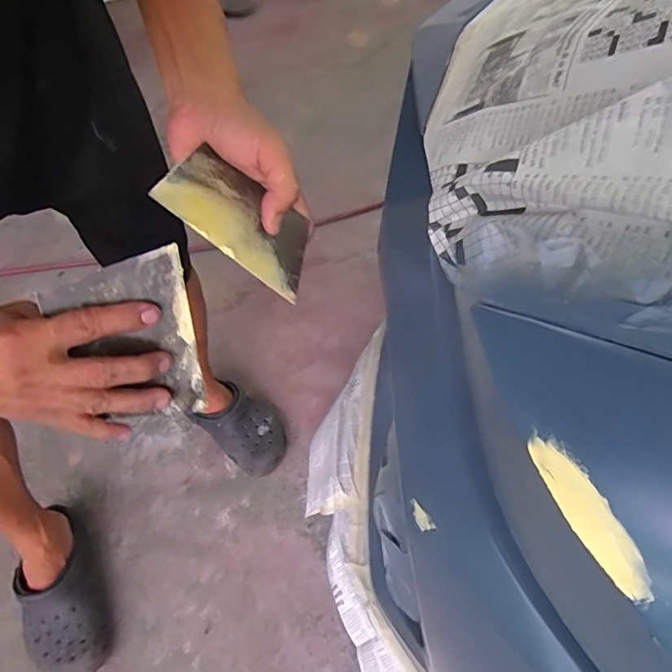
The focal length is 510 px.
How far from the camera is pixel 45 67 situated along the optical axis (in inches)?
18.90

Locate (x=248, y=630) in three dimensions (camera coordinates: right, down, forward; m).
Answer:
(-0.138, 0.467, 0.803)

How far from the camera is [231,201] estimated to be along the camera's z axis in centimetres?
37.9

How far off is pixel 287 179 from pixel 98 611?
2.482 ft

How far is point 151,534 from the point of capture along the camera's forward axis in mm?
874

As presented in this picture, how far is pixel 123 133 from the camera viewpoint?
537 mm

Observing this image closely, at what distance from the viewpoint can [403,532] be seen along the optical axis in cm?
43.9

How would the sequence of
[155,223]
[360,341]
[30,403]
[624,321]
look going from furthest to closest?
[360,341], [155,223], [30,403], [624,321]

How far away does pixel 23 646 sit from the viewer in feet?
2.579

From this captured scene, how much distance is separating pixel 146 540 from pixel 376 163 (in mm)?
1657

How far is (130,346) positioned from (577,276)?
312 millimetres

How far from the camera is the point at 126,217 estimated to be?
0.554m

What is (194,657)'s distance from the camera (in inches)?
30.78

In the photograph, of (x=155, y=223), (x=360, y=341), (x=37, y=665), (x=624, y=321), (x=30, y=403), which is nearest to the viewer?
(x=624, y=321)

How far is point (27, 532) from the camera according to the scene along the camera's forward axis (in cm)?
73.0

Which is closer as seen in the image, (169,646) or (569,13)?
(569,13)

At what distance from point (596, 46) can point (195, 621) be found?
89.4 cm

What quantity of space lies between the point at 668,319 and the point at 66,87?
0.540m

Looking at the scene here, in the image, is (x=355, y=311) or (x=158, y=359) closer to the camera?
(x=158, y=359)

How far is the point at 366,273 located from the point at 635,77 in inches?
41.18

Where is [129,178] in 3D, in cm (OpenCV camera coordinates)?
(-22.1, -16.9, 54.3)

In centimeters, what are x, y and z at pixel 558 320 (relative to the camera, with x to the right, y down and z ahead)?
(11.0, -0.8, 25.0)

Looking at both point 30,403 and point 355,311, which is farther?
point 355,311
